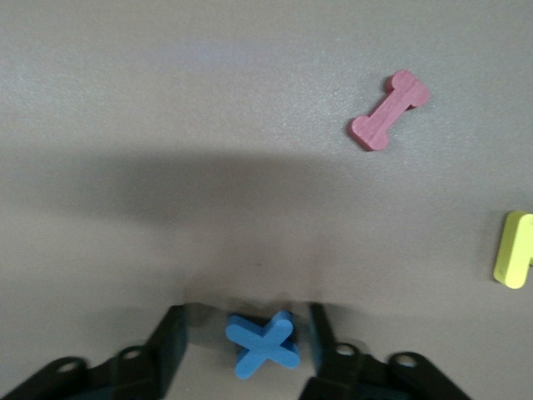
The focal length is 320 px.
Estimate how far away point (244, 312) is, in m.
0.15
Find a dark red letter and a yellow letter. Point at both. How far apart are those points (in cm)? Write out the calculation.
Dark red letter: at (390, 109), depth: about 13.0 cm
Yellow letter: at (514, 250), depth: about 13.7 cm
Offset in the image plane: about 8.1 cm
Depth offset = 13.7 - 13.0 = 0.7 cm
Straight-line distance = sqrt(offset in the image plane^2 + depth offset^2) = sqrt(8.1^2 + 0.7^2) = 8.1 cm
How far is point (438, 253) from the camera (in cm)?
14.4
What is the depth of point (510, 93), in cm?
13.2
